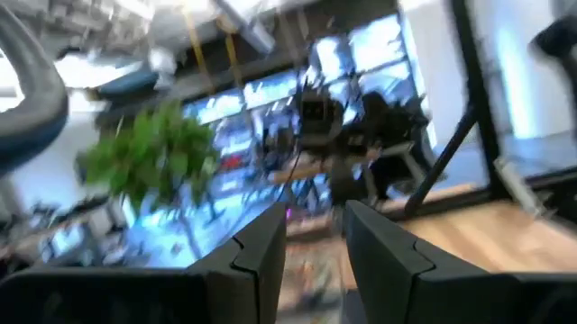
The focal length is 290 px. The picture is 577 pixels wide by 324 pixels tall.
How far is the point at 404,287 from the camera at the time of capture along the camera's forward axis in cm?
6.2

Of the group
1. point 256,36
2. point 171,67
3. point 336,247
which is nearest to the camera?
point 336,247

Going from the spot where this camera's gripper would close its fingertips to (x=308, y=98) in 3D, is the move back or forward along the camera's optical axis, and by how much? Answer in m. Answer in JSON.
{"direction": "forward", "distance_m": 0.416}

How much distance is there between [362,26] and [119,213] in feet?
14.534

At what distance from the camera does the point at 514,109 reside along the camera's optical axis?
158.85 inches

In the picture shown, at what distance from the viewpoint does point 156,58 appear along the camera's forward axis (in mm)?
4478

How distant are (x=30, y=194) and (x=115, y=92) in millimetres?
1766

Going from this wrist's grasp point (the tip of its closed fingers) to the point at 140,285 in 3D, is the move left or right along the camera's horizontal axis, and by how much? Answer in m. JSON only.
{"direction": "left", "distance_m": 0.028}

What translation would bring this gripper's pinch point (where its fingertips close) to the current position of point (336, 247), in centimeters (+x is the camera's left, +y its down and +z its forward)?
(-10.6, 19.1, 62.5)

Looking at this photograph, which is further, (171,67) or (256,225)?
(171,67)

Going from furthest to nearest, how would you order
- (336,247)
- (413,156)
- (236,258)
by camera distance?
(413,156), (336,247), (236,258)

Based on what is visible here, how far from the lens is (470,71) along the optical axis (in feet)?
2.256

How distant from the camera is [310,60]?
427.8cm

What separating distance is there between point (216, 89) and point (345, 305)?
4.565 meters

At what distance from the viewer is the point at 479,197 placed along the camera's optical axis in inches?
29.43

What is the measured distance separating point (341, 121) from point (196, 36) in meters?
4.583

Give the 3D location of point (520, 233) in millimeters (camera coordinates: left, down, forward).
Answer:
(-450, 135, 565)

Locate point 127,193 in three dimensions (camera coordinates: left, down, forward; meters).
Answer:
(0.255, 0.046, 0.454)

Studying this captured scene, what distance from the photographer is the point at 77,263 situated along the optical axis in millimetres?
3169

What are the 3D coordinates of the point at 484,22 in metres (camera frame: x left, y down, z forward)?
(-2.659, -1.961, 3.958)

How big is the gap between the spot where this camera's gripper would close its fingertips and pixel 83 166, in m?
0.461

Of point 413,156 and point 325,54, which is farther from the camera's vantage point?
point 325,54

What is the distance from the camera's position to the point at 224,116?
4.719 metres

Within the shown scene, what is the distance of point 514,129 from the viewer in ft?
13.420

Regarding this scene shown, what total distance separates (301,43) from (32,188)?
153.61 inches

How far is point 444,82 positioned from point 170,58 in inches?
160.95
